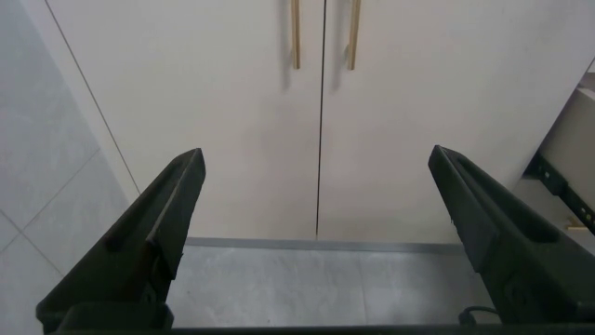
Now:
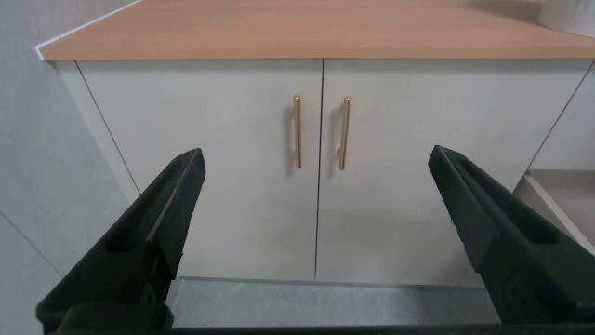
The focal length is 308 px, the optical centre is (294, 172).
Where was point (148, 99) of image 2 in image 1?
out of view
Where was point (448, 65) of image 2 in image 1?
out of view
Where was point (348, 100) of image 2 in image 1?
out of view
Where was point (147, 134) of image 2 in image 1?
[106, 25]
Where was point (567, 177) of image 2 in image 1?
out of view
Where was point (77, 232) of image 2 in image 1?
[15, 147]
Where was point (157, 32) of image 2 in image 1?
out of view
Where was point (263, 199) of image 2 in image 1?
[254, 124]
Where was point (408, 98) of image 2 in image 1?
out of view
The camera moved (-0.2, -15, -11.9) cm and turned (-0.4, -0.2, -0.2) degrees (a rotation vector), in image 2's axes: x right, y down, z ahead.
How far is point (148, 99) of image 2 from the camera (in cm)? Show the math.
Same point in image 1: out of view, so can't triangulate
Depth by eye ≈ 51.9 cm
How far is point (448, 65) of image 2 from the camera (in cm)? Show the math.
Same point in image 1: out of view, so can't triangulate
Depth by eye ≈ 45.5 cm
